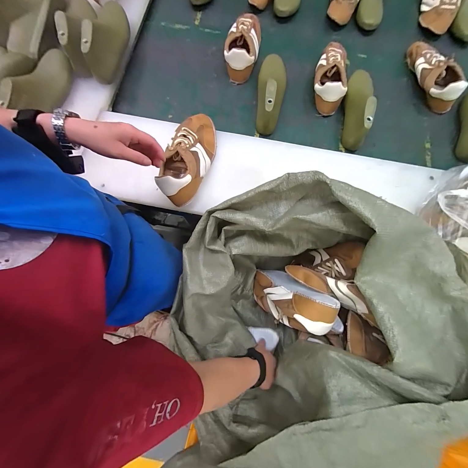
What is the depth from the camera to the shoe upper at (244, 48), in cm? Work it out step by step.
Opposite edges: (249, 13), (234, 83)
Actual size parallel to the image plane: about 22.9 cm
Apparent size = sqrt((249 - 234)^2 + (83 - 13)^2) = 72 px
Focal length: about 200 px
Distance = focal length * actual size / apparent size = 200 * 22.9 / 72 = 63.6 cm
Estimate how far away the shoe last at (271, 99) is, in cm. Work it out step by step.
Opposite edges: (273, 53), (268, 136)
Actual size parallel to the image plane: about 24.5 cm
Apparent size = sqrt((273 - 268)^2 + (136 - 53)^2) = 83 px
Distance = focal length * actual size / apparent size = 200 * 24.5 / 83 = 59.0 cm
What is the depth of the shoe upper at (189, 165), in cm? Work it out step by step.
Opposite edges: (209, 117), (167, 197)
Actual size parallel to the image plane: about 22.6 cm
Apparent size = sqrt((209 - 167)^2 + (197 - 117)^2) = 90 px
Distance = focal length * actual size / apparent size = 200 * 22.6 / 90 = 50.2 cm
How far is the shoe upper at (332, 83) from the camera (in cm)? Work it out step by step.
Opposite edges: (330, 42), (330, 116)
Actual size parallel to the image plane: about 23.0 cm
Apparent size = 116 - 42 = 74 px
Distance = focal length * actual size / apparent size = 200 * 23.0 / 74 = 62.2 cm
